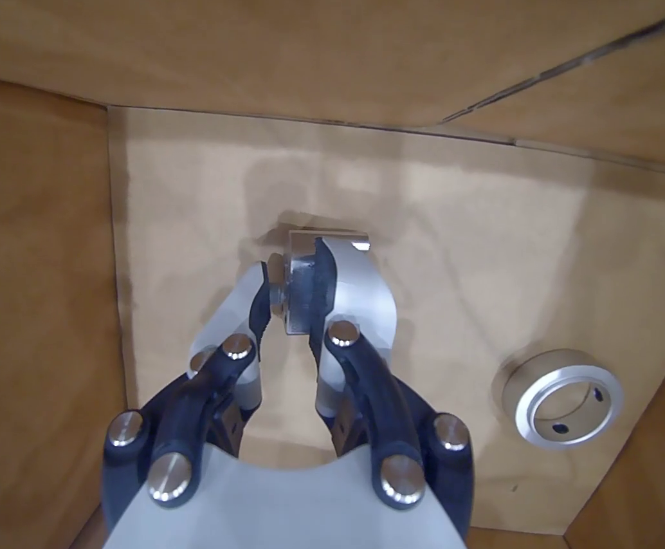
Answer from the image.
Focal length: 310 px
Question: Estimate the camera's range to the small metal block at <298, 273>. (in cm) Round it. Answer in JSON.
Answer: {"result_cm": 12}

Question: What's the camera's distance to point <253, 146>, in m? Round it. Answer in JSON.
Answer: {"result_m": 0.13}

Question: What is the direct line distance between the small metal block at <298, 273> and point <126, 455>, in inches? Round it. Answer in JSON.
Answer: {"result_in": 3}

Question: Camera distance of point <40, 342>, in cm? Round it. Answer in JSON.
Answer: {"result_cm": 10}

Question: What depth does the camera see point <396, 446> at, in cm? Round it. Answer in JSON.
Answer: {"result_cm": 6}

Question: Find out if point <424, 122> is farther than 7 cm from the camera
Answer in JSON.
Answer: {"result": true}

